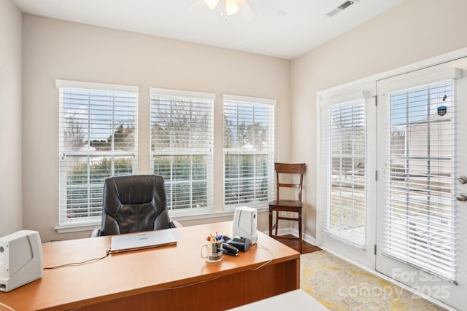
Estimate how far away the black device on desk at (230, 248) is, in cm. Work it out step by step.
Opposite edges: (222, 247), (238, 251)
Actual size ≈ 10.5 cm
Apparent size = sqrt((238 - 222)^2 + (251 - 247)^2) = 16 px
Focal length ≈ 260 px
Depth = focal length * actual size / apparent size = 260 * 10.5 / 16 = 170.6 cm
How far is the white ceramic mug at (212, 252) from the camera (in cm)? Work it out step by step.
Opposite edges: (200, 251), (222, 251)
Actual size ≈ 13.0 cm
Apparent size = 222 - 200 = 22 px
Depth = focal length * actual size / apparent size = 260 * 13.0 / 22 = 153.6 cm
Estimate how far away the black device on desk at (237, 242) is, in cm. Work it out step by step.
Opposite edges: (223, 240), (251, 244)
Actual size ≈ 18.6 cm
Apparent size = sqrt((251 - 223)^2 + (244 - 240)^2) = 28 px
Depth = focal length * actual size / apparent size = 260 * 18.6 / 28 = 172.7 cm
